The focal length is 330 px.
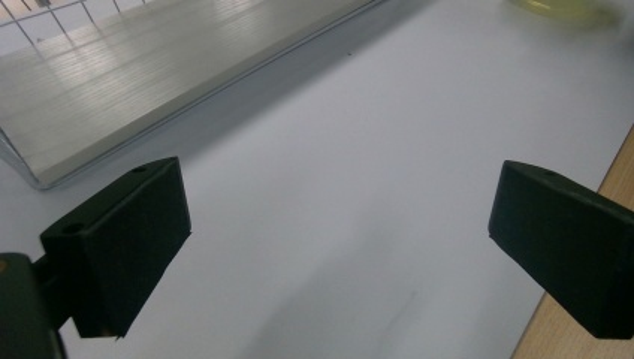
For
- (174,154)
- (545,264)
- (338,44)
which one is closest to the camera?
(545,264)

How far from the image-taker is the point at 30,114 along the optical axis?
213 millimetres

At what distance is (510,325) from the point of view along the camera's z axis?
5.71 inches

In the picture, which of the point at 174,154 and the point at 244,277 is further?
the point at 174,154

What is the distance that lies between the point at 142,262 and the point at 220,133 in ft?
0.521

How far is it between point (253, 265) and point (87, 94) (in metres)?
0.177

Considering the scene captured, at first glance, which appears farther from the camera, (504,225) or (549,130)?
(549,130)

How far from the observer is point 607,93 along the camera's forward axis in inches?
9.76

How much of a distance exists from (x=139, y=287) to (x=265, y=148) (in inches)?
5.80

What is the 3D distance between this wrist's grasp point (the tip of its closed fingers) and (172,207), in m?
0.055

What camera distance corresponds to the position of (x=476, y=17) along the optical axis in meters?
0.321

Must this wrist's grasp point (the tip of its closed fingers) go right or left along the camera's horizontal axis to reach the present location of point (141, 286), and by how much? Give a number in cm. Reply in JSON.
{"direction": "left", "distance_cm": 5.0}

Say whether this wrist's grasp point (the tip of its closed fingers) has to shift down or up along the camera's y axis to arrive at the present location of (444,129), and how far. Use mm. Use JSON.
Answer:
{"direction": "up", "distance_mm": 37}

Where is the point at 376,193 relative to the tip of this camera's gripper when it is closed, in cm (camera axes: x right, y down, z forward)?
(2.4, 0.6, 7.8)

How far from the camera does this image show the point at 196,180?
197mm

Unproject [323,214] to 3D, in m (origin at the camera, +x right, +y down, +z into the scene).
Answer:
(0.004, 0.019, 0.181)

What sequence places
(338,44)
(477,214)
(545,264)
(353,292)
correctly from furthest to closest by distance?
(338,44), (477,214), (353,292), (545,264)

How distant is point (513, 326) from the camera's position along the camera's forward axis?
145 millimetres

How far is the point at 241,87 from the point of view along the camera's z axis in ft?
0.831

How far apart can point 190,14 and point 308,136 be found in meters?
0.184

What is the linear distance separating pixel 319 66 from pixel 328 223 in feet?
0.490

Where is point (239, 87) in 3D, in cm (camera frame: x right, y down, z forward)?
(-6.0, -7.2, 25.3)

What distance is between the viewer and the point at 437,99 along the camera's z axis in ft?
0.794

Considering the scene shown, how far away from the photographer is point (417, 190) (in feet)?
0.626

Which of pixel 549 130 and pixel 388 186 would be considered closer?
pixel 388 186

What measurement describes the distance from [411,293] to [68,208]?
0.637 ft

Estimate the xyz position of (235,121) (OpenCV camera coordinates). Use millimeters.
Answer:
(-58, -41, 229)
